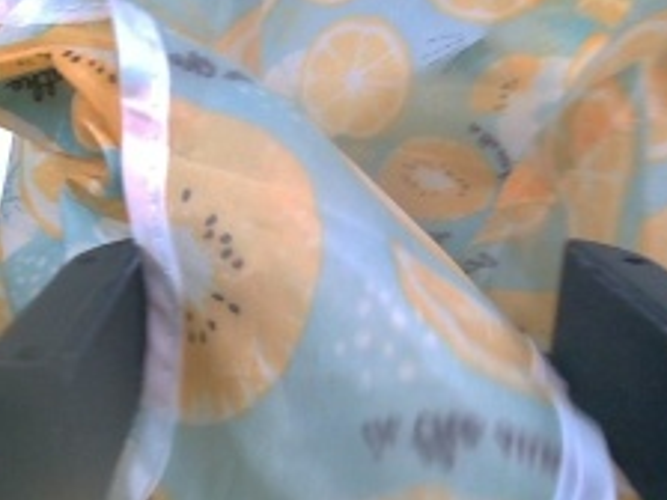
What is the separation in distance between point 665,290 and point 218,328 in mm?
56

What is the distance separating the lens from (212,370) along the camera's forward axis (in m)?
0.081

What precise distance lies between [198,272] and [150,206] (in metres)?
0.012

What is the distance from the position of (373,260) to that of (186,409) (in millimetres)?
31

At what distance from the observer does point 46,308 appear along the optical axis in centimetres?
7.5

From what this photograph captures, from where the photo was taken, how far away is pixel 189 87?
3.83 inches

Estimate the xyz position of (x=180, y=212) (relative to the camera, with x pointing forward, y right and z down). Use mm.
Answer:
(86, -21, -5)

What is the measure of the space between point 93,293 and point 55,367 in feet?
0.053

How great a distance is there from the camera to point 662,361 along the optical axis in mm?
76

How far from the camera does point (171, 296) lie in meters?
0.085

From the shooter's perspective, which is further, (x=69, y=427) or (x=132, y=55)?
(x=132, y=55)

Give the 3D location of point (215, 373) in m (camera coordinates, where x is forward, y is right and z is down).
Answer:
(0.081, -0.015, 0.016)

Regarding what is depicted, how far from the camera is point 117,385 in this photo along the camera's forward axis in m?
0.077

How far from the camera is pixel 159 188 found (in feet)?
0.289

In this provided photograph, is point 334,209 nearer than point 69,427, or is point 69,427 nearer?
point 69,427

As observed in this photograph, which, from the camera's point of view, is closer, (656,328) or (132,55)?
(656,328)

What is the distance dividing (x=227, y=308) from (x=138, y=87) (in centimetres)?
3.8

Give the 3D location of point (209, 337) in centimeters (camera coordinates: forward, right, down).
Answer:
(8.2, -1.6, 1.1)

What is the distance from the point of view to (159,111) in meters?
0.094

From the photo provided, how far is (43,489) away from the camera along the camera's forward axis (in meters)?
0.065
